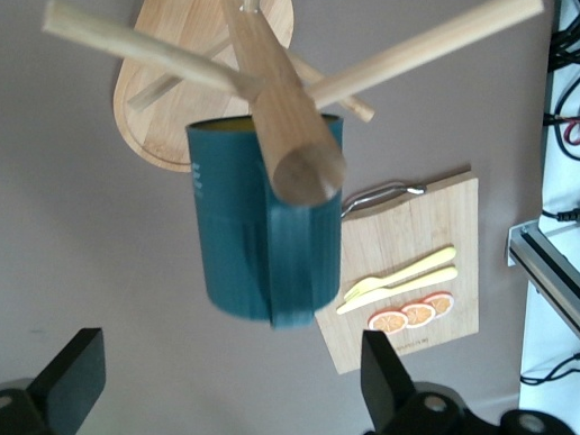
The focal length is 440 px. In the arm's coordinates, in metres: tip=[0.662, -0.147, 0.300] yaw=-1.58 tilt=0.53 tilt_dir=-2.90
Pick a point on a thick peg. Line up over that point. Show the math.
Thick peg: at (293, 135)
Going straight down, the gripper lands at: (220, 254)
Error right in the picture ≈ 0.025 m
Error up in the picture ≈ 0.081 m
Picture right, in the arm's axes = (cos(yaw), sin(yaw)) = (cos(-1.58), sin(-1.58)) = (-0.009, -1.000)
Picture up, in the arm's axes = (-sin(yaw), cos(yaw)) = (1.000, -0.009)
Move = error right × picture right + error up × picture up = 0.025 × (-0.009, -1.000) + 0.081 × (1.000, -0.009) = (0.081, -0.026) m
New position = tip + move = (0.662, -0.147) + (0.081, -0.026) = (0.743, -0.173) m
Length of the move = √(0.081² + (-0.026)²) = 0.085 m
Already lined up (within 0.02 m)? 0.085 ≥ 0.02, so no
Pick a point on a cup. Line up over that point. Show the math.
Cup: at (256, 219)
Going straight down, the gripper lands at: (220, 254)
Error right in the picture ≈ 0.017 m
Error up in the picture ≈ 0.023 m
Picture right, in the arm's axes = (cos(yaw), sin(yaw)) = (cos(-1.58), sin(-1.58)) = (-0.009, -1.000)
Picture up, in the arm's axes = (-sin(yaw), cos(yaw)) = (1.000, -0.009)
Move = error right × picture right + error up × picture up = 0.017 × (-0.009, -1.000) + 0.023 × (1.000, -0.009) = (0.023, -0.017) m
New position = tip + move = (0.662, -0.147) + (0.023, -0.017) = (0.685, -0.164) m
Length of the move = √(0.023² + (-0.017)²) = 0.029 m
Already lined up (within 0.02 m)? 0.029 ≥ 0.02, so no
